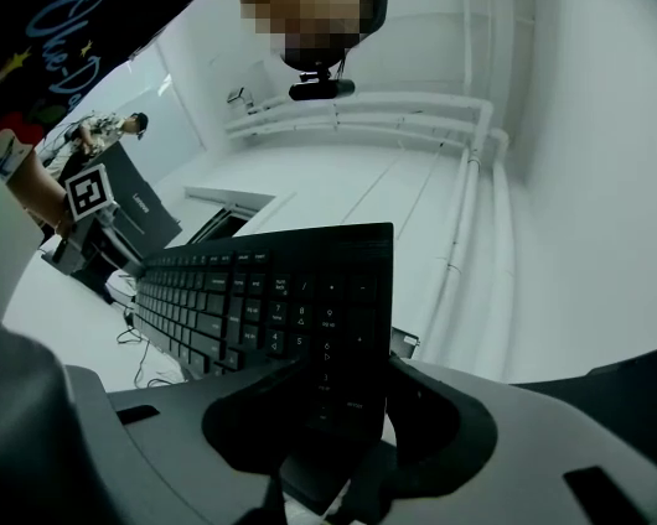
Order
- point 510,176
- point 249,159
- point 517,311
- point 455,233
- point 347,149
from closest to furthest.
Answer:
point 517,311
point 455,233
point 510,176
point 347,149
point 249,159

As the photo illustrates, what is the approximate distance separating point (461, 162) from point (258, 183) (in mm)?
1599

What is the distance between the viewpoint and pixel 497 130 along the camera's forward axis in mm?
867

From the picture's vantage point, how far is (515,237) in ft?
2.007

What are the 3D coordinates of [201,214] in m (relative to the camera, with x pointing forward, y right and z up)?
(1.866, -1.414, 0.530)

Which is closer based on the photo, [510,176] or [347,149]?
[510,176]

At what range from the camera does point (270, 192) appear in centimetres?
136.5

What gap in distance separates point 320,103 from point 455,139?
1.299 meters

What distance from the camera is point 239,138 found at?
9.275 feet

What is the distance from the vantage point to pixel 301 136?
222.1 centimetres

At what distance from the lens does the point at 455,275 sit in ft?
1.800

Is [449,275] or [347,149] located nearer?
[449,275]

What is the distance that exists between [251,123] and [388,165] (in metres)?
2.271

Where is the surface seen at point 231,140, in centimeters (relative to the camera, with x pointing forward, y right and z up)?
(274.9, -170.0, 208.9)

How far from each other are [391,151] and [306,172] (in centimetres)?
75.1

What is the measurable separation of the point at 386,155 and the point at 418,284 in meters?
1.247

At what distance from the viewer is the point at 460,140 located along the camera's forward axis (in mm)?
1151

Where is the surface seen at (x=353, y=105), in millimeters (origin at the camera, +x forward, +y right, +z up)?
(1454, 208, 1474)

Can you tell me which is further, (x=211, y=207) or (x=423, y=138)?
(x=211, y=207)

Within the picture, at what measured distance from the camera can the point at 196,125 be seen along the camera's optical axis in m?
2.273

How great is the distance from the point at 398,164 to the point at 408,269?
984 millimetres

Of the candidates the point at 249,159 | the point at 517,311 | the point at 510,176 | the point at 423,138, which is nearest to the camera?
the point at 517,311

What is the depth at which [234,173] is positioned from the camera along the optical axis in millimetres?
1955
